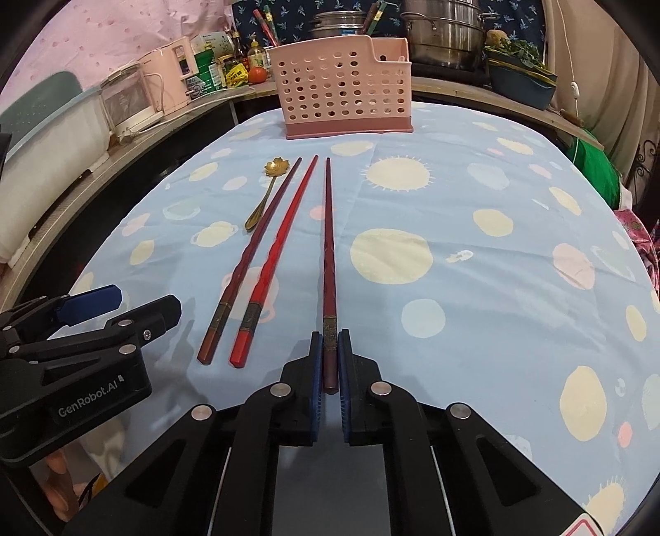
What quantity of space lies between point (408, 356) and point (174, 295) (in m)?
0.165

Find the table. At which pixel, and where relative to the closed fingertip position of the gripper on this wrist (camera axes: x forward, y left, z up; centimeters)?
(474, 289), offset (0.8, -8.5, 2.9)

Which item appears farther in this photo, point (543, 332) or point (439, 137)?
point (439, 137)

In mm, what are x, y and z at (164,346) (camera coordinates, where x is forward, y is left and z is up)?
(138, 110, -46)

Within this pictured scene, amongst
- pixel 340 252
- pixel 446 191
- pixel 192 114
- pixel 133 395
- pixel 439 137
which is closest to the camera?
pixel 133 395

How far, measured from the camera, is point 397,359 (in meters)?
0.119

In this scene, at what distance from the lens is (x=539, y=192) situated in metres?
0.193

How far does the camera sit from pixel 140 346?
0.307 feet

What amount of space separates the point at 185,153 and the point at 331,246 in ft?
2.230

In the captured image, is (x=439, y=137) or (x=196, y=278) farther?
(x=439, y=137)

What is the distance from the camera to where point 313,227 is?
19.1cm

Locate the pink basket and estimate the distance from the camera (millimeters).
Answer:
(344, 88), 267 millimeters

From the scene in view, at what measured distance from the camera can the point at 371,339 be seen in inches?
5.06

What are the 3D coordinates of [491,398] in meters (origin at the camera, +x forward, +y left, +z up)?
(0.097, -0.078, -0.059)

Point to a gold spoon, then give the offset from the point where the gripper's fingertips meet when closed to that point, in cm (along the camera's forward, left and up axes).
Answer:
[276,168], offset (12.3, 6.0, 15.4)

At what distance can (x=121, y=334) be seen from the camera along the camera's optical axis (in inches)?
3.06

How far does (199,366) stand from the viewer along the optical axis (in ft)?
0.419

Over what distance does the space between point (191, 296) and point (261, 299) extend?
59mm

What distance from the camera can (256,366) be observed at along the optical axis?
0.126 m

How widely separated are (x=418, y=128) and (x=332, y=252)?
0.275m
